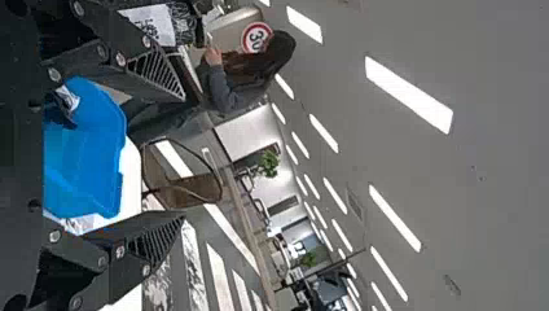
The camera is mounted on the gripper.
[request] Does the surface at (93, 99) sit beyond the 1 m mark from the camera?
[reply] no
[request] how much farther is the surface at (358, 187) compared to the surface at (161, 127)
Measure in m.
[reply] Close to 4.19 m.
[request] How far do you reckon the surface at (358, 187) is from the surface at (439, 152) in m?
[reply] My estimate is 2.99 m.
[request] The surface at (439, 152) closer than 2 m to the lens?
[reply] no
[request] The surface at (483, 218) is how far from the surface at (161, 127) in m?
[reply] Looks like 2.78 m.
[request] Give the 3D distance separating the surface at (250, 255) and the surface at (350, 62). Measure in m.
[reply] Roughly 4.83 m.
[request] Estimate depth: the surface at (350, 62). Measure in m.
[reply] The camera is 3.63 m from the surface at (350, 62).
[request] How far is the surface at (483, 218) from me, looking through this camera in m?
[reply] I'd estimate 2.52 m.
